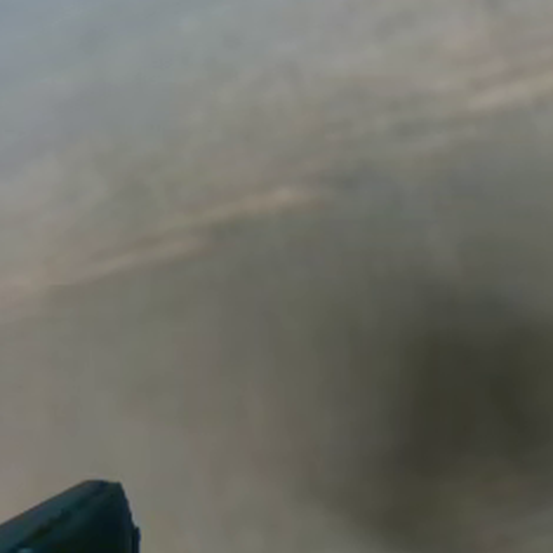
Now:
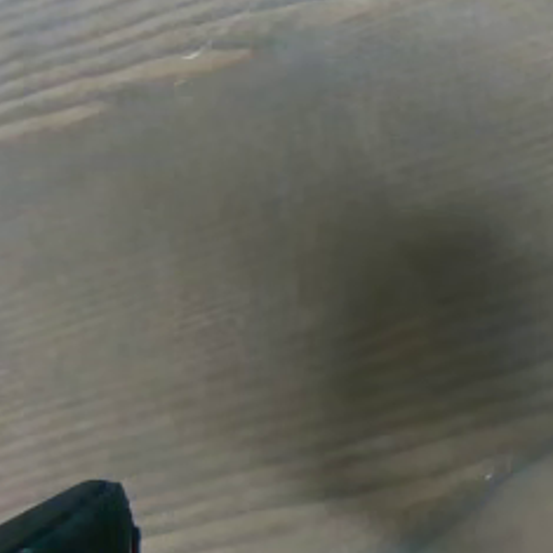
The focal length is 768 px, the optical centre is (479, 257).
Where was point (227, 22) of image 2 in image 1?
[314, 161]
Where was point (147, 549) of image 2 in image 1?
out of view
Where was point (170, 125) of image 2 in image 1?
[263, 258]
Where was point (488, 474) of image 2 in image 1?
out of view
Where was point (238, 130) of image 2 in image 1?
[325, 262]
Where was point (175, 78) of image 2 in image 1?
[267, 214]
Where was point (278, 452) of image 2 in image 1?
out of view
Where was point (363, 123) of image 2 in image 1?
[441, 255]
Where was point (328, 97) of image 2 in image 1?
[408, 230]
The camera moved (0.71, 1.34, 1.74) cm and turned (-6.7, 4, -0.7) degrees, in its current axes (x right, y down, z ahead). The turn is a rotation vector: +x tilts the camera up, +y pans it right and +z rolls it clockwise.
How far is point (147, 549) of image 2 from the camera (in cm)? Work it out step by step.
In image 1: out of view, so can't triangulate
Depth by eye ≈ 24.9 cm
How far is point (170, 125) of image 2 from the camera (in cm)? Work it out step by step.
In image 1: (263, 258)
Lens distortion: small
Corrected for the turn = (263, 258) rotated by (6.7, -4, 0.7) degrees = (203, 164)
Parallax in y = 164 − 125 = 39 px
Pixels from centre = 164 − 257 = -93 px
Depth = (focal length × move down − pixels from centre × move ahead) ÷ parallax = (768 × 1.34 − (-93) × 1.74) ÷ 39 = (1029.12 − (-161.82)) ÷ 39 = 1190.94 ÷ 39 = 30.5 cm
